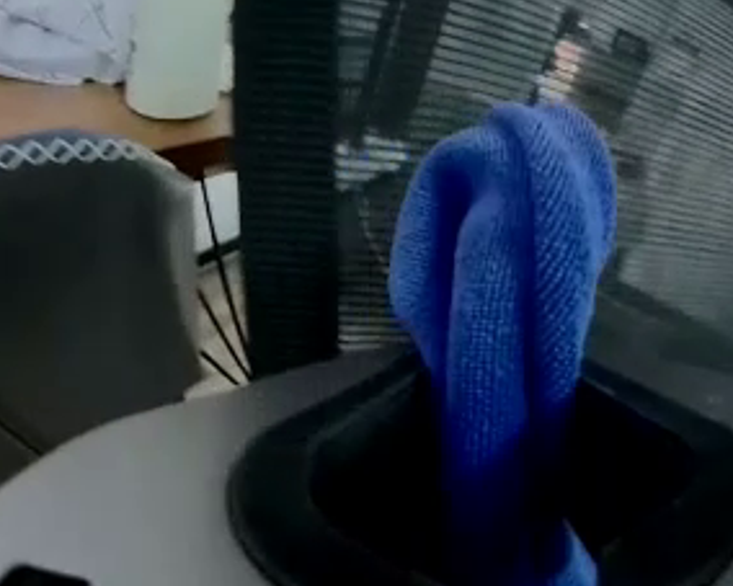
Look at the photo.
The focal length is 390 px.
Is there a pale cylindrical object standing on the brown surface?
Yes, there is.
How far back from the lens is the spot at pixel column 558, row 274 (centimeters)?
about 6.8 centimeters
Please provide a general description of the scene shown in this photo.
A blue cloth stands upright in a dark, open container-like object resting on a pale grey surface. Behind it are a dark mesh panel and a grey upholstered seat back with a pale, patterned trim. In the upper left, a pale cylindrical object stands on a brown wooden surface.
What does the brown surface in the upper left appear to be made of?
Wood, or a wood-like material.
